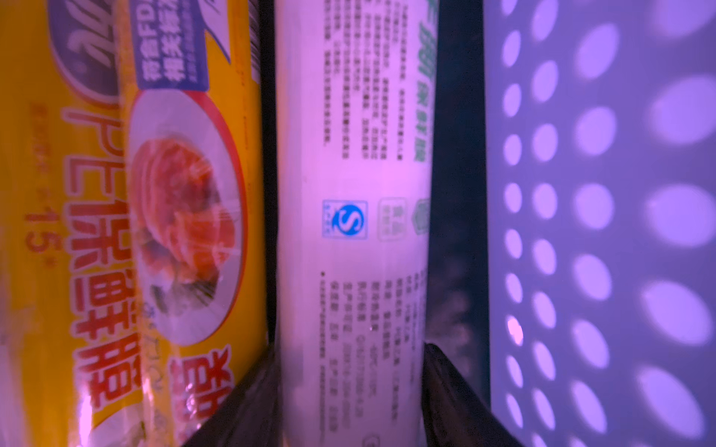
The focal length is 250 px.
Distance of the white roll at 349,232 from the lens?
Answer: 7.0 cm
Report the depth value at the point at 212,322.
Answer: 7.6 cm
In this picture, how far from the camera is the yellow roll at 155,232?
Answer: 7.0 cm
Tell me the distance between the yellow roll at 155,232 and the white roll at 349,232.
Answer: 5.4 cm
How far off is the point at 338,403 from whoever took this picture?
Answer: 7.2 cm
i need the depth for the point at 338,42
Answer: 6.4 cm
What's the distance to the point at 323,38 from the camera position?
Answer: 6.5 cm
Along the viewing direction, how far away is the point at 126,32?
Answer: 6.7 cm
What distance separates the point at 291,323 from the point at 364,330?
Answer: 2.3 cm
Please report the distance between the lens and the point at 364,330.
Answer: 7.2 cm
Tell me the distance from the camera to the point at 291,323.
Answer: 7.7 cm
